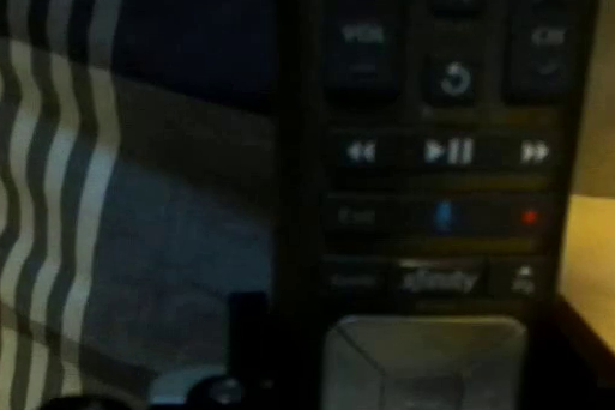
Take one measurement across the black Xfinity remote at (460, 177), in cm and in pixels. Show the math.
Actual span ≈ 4.4 cm
Edge pixels: (282, 176), (570, 178)
Apparent span = sqrt((570 - 282)^2 + (178 - 176)^2) = 288 px
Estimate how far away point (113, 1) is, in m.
0.190
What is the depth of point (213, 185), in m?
0.198
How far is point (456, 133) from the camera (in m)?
0.130
